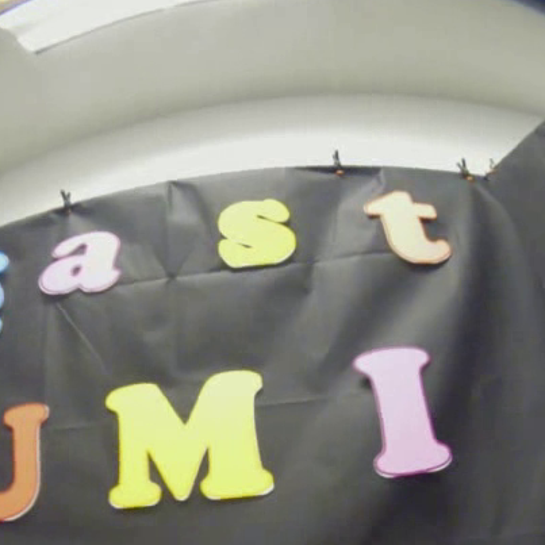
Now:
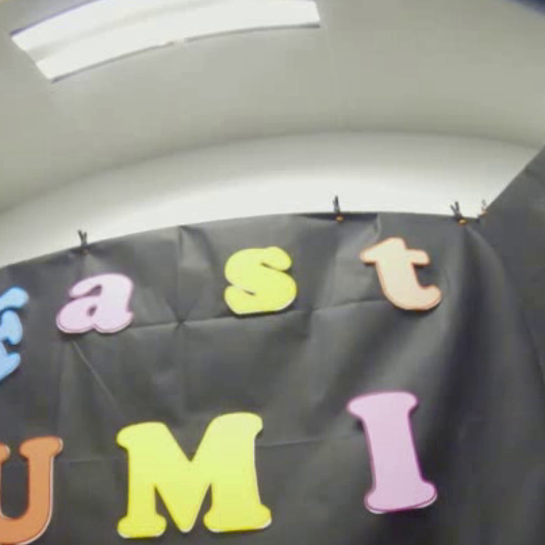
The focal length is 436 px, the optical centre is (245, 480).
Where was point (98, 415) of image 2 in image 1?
[85, 379]
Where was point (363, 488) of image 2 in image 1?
[372, 450]
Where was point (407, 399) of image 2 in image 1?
[418, 356]
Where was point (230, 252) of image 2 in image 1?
[224, 205]
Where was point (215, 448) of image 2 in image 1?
[211, 408]
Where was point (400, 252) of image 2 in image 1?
[406, 205]
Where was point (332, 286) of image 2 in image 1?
[333, 238]
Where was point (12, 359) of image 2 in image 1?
out of view
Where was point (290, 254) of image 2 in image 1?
[288, 207]
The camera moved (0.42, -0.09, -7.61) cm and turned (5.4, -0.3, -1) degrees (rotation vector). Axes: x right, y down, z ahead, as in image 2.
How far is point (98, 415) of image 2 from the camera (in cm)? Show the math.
Same point in image 1: (85, 379)
Lens distortion: too large to triangulate
Depth by eye ~ 105.6 cm
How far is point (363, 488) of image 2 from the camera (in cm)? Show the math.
Same point in image 1: (372, 450)
Lens distortion: too large to triangulate
Depth by eye ~ 96.1 cm
